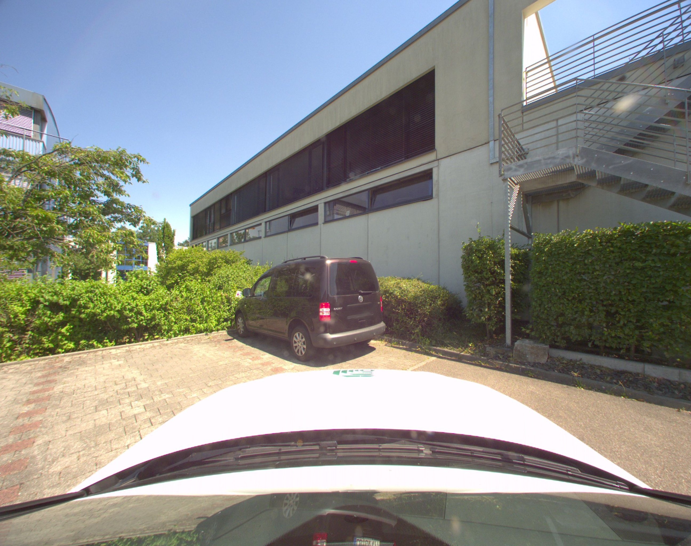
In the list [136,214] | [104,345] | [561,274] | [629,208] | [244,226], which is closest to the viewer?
[561,274]

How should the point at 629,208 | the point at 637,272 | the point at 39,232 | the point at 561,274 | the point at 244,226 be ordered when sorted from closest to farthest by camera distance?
the point at 637,272 → the point at 561,274 → the point at 629,208 → the point at 39,232 → the point at 244,226

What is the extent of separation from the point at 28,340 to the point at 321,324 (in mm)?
5599

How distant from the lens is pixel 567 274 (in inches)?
156

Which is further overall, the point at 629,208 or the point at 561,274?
the point at 629,208

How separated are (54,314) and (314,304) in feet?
16.9

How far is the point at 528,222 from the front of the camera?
19.8 feet

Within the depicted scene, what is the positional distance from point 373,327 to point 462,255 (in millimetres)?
2260

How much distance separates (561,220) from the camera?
5.88 m

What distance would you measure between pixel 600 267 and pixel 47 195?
12661 mm

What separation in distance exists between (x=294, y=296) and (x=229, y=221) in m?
18.0

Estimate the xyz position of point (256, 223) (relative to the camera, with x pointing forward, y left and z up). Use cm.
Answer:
(1674, 609, 306)

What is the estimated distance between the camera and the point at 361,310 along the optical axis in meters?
4.86

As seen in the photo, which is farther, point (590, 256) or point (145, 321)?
point (145, 321)

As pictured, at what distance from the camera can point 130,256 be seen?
26.8ft

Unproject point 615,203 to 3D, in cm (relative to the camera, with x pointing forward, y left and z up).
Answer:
(524, -538, 135)

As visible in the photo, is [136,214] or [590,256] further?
[136,214]

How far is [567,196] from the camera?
5736mm

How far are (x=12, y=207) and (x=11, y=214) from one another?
397 millimetres

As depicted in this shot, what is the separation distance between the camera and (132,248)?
810cm

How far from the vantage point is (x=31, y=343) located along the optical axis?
5122 millimetres

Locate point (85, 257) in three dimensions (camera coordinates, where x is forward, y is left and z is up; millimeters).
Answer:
(7439, 7609, 391)

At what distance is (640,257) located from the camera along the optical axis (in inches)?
135
